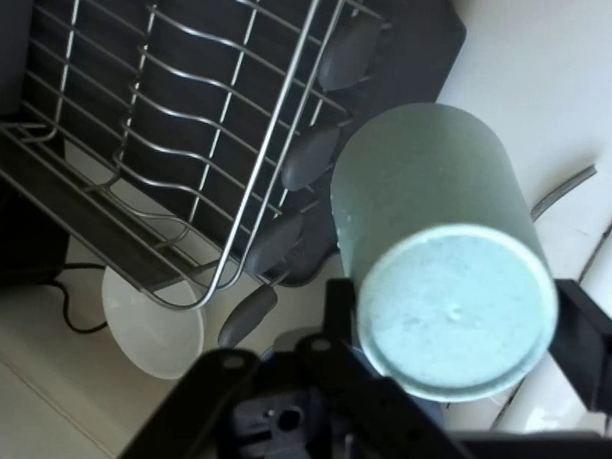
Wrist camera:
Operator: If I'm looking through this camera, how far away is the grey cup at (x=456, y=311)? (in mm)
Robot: ~150mm.
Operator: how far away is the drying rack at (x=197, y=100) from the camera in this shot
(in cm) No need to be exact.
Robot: ~46cm.
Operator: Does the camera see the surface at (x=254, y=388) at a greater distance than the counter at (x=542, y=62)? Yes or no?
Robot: No.
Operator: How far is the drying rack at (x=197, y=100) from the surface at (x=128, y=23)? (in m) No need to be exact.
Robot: ~0.09m.
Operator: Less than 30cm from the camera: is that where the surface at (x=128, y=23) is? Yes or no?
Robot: No.
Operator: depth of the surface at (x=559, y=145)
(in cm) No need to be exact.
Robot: ~34cm.
